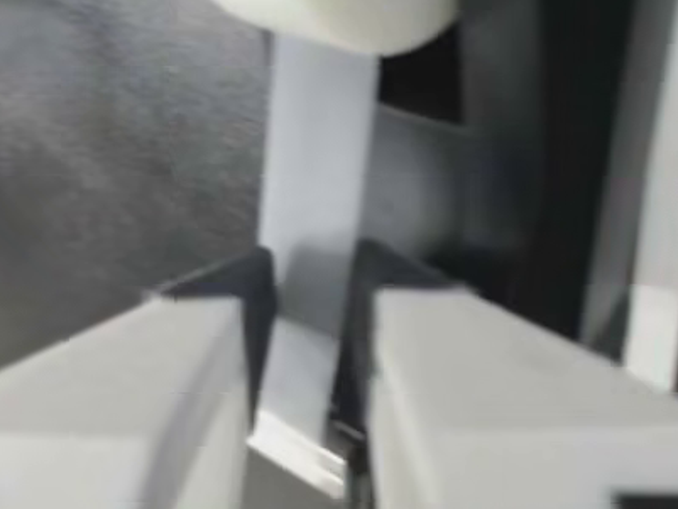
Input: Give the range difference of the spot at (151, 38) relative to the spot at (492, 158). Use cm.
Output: 10.6 cm
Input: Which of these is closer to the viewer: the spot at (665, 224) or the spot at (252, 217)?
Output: the spot at (665, 224)
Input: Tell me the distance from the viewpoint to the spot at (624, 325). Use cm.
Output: 19.1 cm
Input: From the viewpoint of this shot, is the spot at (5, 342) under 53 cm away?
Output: yes
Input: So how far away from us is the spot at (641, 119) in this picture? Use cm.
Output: 16.5 cm
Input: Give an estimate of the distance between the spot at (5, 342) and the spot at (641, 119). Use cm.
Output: 29.1 cm
